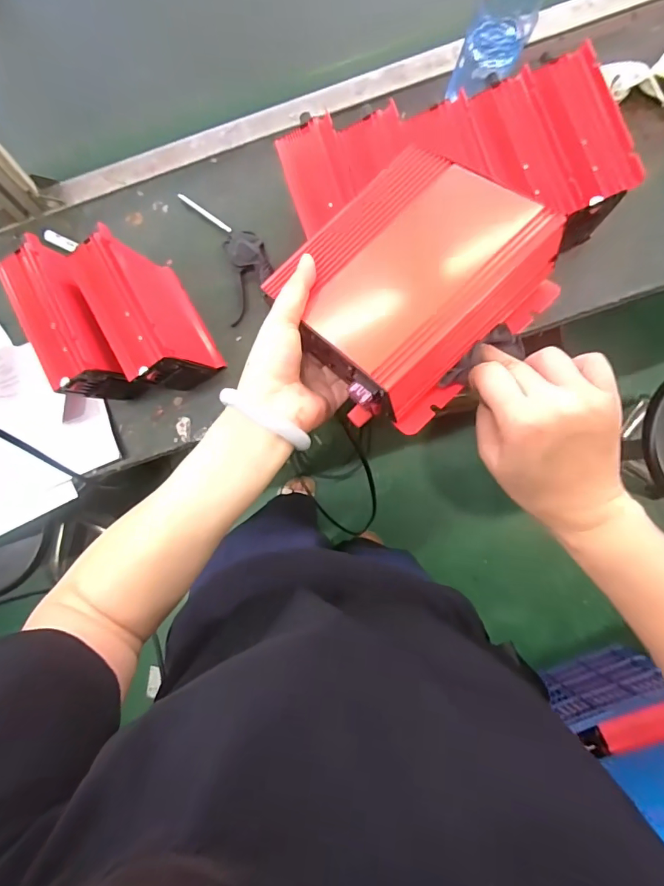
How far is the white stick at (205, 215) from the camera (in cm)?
66.2
